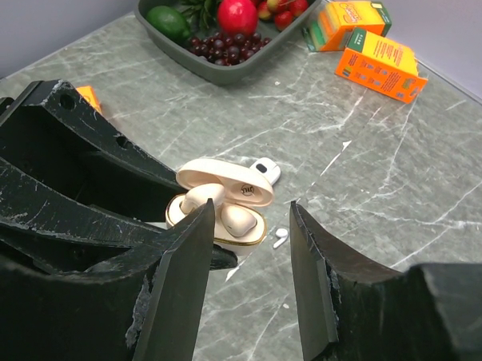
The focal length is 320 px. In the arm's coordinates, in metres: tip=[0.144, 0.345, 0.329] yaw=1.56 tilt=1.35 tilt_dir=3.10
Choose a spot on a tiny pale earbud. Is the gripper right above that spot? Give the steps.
Tiny pale earbud: pixel (238, 221)
Spot straight below the gripper: (248, 220)
Gap right in the picture: about -0.005 m
Gap up in the picture: about -0.001 m
Picture right, in the arm's axes = (cos(yaw), sin(yaw)) = (cos(1.56), sin(1.56)) = (0.011, 1.000)
Picture up, in the arm's axes = (-sin(yaw), cos(yaw)) = (-1.000, 0.011)
Move = gap right * picture right + gap up * picture up = -0.005 * (0.011, 1.000) + (-0.001) * (-1.000, 0.011) = (0.001, -0.005) m
Target = tip + move = (0.144, 0.345) + (0.001, -0.005) = (0.145, 0.340) m
Distance to move = sqrt(0.001^2 + (-0.005)^2) = 0.005 m
Lined up (within 0.02 m)? 0.005 < 0.02, so yes
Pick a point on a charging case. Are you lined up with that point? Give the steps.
Charging case: pixel (249, 190)
Spot straight below the gripper: (248, 220)
Gap right in the picture: about 0.001 m
Gap up in the picture: about 0.019 m
Picture right, in the arm's axes = (cos(yaw), sin(yaw)) = (cos(1.56), sin(1.56)) = (0.011, 1.000)
Picture up, in the arm's axes = (-sin(yaw), cos(yaw)) = (-1.000, 0.011)
Move = gap right * picture right + gap up * picture up = 0.001 * (0.011, 1.000) + 0.019 * (-1.000, 0.011) = (-0.019, 0.001) m
Target = tip + move = (0.144, 0.345) + (-0.019, 0.001) = (0.125, 0.346) m
Distance to move = sqrt((-0.019)^2 + 0.001^2) = 0.019 m
Lined up (within 0.02 m)? 0.019 < 0.02, so yes
